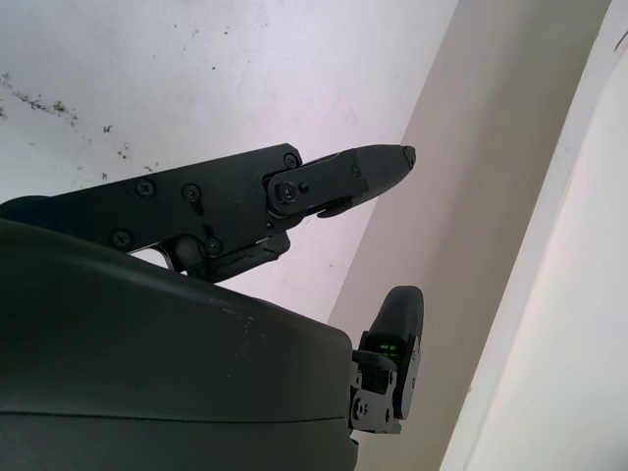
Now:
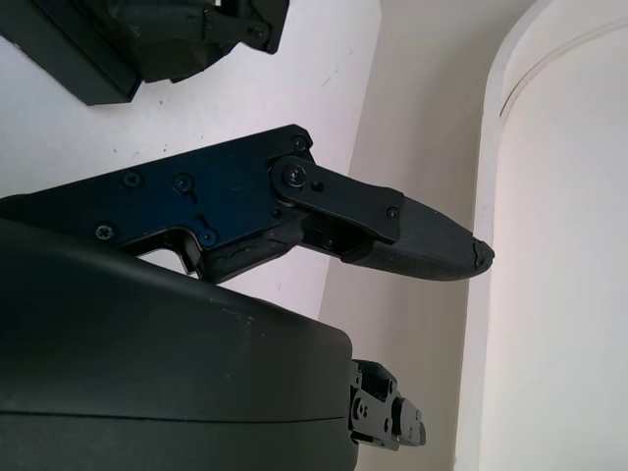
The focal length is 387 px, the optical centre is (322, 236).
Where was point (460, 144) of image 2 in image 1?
[558, 72]
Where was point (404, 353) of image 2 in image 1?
[443, 285]
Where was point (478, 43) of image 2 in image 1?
out of view
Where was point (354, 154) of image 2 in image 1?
[432, 70]
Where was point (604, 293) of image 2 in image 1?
out of view
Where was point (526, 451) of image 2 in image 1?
[545, 399]
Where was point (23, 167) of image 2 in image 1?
[85, 28]
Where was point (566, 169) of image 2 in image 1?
out of view
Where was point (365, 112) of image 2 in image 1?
[454, 21]
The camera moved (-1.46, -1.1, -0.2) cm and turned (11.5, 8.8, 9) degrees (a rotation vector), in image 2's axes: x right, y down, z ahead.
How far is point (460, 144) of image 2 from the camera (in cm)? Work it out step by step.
Same point in image 1: (558, 72)
Lens distortion: small
Without the rotation = (558, 72) rotated by (-11.5, -8.8, -9) degrees = (453, 140)
Shift in x = 453 - 460 = -7 px, too small to triangulate
Estimated depth ≈ 77.1 cm
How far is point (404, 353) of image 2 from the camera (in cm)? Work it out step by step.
Same point in image 1: (443, 285)
Lens distortion: small
Without the rotation = (443, 285) rotated by (-11.5, -8.8, -9) degrees = (396, 348)
Shift in x = 396 - 404 = -8 px, too small to triangulate
Estimated depth ≈ 67.4 cm
